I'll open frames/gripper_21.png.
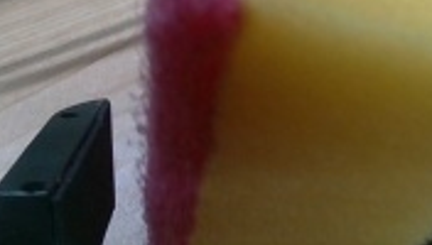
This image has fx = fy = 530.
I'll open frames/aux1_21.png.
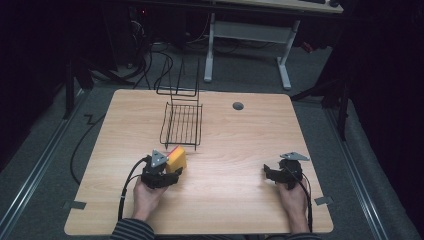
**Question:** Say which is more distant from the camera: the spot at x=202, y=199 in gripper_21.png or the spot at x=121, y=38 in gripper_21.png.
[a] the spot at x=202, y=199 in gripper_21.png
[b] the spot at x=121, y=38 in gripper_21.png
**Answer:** [b] the spot at x=121, y=38 in gripper_21.png

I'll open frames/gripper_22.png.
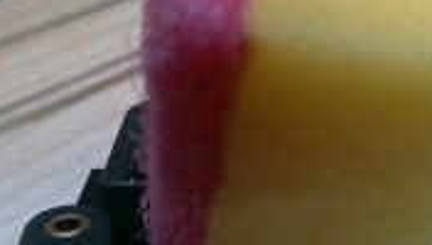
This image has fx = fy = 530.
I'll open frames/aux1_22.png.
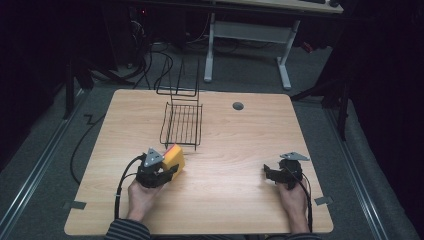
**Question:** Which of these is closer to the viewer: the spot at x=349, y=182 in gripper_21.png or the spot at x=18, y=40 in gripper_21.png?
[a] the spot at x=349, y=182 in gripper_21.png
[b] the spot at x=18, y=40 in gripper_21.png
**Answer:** [a] the spot at x=349, y=182 in gripper_21.png

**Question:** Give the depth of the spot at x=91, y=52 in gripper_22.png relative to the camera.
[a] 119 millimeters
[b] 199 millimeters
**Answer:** [b] 199 millimeters

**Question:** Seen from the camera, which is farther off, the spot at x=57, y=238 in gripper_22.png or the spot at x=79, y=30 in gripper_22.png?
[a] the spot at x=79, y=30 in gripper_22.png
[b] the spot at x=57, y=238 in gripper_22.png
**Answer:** [a] the spot at x=79, y=30 in gripper_22.png

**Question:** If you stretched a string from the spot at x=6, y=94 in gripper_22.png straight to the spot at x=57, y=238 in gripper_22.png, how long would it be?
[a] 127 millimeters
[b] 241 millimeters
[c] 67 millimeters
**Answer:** [a] 127 millimeters

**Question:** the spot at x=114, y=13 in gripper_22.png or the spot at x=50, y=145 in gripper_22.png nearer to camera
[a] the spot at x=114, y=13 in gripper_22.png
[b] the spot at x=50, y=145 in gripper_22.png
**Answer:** [b] the spot at x=50, y=145 in gripper_22.png

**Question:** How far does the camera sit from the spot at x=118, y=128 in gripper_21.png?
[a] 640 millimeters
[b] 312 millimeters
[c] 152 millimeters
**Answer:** [c] 152 millimeters

